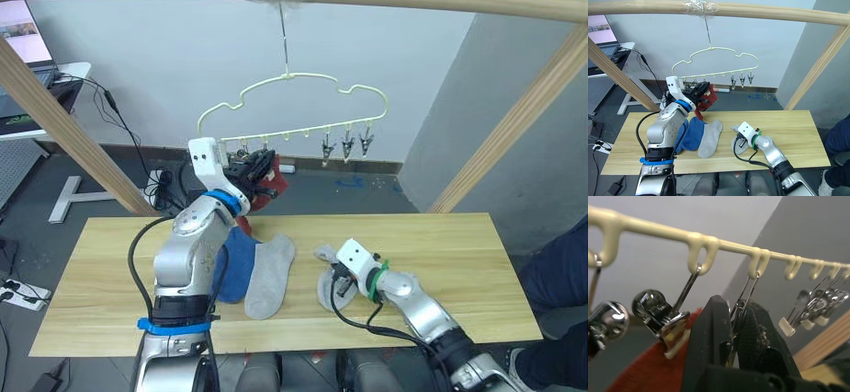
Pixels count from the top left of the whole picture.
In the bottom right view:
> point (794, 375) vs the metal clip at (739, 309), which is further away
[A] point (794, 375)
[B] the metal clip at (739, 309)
B
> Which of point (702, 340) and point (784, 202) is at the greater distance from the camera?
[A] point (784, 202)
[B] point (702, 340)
A
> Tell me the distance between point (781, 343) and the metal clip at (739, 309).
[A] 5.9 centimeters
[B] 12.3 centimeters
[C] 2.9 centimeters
C
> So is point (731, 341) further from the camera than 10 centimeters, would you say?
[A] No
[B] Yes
A
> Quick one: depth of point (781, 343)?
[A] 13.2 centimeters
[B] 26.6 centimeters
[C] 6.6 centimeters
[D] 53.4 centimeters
C
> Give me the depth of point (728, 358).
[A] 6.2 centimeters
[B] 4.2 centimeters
A
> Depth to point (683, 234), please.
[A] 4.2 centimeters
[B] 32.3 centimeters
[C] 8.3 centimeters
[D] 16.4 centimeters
C
